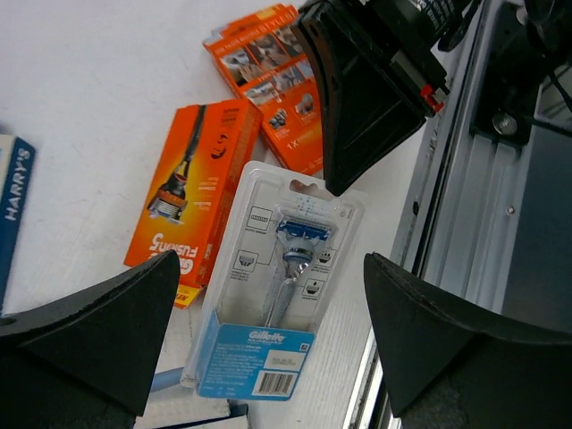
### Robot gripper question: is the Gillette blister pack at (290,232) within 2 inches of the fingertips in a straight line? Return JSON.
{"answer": false}

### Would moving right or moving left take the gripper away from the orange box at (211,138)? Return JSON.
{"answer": "right"}

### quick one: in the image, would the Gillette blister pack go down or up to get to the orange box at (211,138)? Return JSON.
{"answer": "up"}

